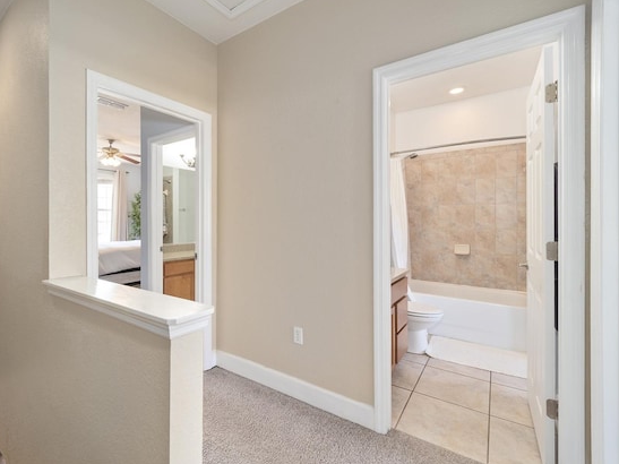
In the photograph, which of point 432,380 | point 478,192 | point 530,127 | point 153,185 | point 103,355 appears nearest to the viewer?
point 103,355

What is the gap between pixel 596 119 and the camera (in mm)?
1196

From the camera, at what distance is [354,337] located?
183 cm

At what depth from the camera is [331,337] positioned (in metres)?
1.92

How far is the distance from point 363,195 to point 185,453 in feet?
4.74

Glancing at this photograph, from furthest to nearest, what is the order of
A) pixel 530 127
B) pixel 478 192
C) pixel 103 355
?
pixel 478 192
pixel 530 127
pixel 103 355

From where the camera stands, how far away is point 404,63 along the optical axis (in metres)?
1.63

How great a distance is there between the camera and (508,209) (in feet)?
11.9

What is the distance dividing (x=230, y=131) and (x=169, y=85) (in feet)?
1.75

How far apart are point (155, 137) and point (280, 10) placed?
5.70 ft

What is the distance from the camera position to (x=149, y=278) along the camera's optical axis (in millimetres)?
3038

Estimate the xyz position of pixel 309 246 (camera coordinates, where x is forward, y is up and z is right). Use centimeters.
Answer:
(200, -10, 0)

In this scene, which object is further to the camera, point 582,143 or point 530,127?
point 530,127

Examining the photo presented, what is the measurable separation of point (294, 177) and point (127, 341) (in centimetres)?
138

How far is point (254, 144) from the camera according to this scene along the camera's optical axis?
2.26 meters

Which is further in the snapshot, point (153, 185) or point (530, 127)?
point (153, 185)

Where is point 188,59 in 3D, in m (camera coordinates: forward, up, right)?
(2.27, 1.35, -0.95)

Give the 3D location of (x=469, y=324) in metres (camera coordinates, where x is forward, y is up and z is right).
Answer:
(3.14, -0.96, 1.65)

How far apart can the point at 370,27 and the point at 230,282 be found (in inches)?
79.7

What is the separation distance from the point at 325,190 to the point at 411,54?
0.88 meters

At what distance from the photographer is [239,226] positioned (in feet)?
7.75

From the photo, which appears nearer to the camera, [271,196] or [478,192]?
[271,196]

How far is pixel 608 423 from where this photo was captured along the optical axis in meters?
1.18
